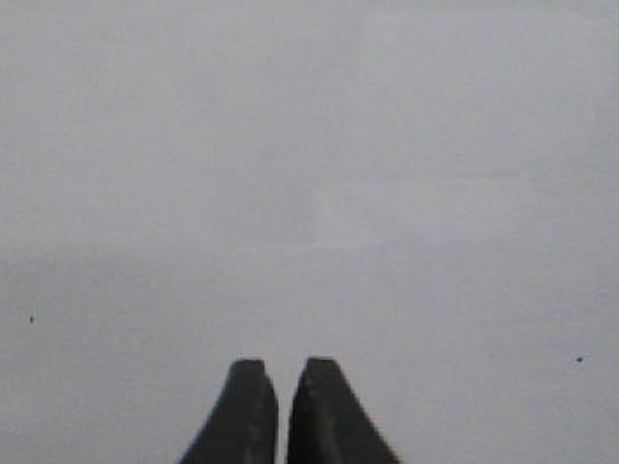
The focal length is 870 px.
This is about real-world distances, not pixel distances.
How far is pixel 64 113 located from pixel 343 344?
4.66 inches

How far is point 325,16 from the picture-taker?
0.237 meters

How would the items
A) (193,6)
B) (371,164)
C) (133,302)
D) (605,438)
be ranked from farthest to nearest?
(605,438) > (133,302) > (371,164) > (193,6)

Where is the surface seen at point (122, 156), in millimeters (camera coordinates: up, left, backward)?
(22, 55, -255)

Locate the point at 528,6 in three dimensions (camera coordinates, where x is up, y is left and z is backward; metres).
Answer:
(0.062, -0.060, -0.239)

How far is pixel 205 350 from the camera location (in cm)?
29.2

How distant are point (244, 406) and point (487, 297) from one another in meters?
0.201

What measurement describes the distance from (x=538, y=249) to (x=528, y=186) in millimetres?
24

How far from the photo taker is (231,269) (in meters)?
0.277

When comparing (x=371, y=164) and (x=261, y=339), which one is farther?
(x=261, y=339)

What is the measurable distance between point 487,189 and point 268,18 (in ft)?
0.281

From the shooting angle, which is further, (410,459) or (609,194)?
(410,459)

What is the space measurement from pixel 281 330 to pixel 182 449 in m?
0.061

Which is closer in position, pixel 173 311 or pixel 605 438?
pixel 173 311

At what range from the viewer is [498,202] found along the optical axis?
270 mm

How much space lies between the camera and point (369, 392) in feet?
1.002

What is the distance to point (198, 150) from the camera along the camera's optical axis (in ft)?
0.839

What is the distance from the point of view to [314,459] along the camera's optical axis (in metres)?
0.089

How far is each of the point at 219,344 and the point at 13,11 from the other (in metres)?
0.125

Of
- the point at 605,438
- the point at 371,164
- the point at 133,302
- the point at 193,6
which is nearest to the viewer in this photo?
the point at 193,6

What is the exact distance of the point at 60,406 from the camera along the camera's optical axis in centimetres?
30.0

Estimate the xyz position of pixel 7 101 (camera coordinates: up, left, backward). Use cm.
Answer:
(3.7, 8.6, -24.5)

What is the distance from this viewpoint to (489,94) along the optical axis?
0.825ft
